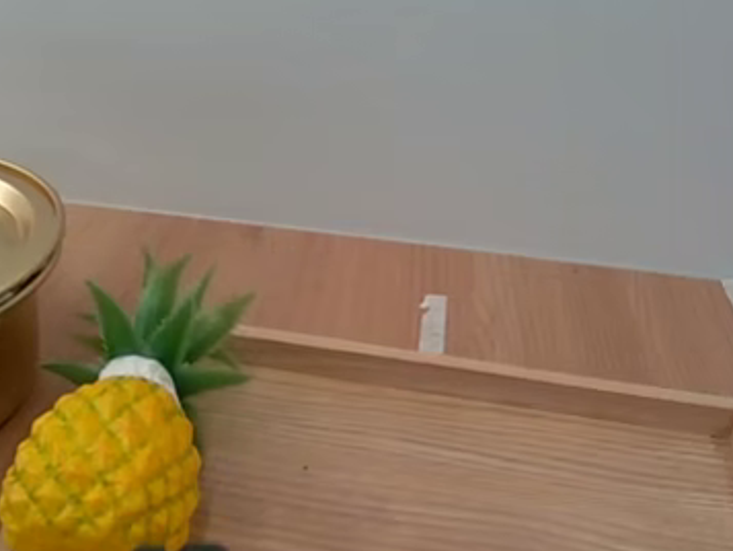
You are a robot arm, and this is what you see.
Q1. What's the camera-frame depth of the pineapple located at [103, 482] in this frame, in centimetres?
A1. 21.0 cm

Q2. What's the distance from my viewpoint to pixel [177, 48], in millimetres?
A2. 451 mm

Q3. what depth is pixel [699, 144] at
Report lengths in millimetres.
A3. 447 mm

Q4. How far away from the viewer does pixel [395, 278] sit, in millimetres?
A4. 451 mm

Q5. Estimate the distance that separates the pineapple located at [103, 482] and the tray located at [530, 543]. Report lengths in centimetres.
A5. 15.1 cm

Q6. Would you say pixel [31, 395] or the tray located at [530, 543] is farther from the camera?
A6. pixel [31, 395]

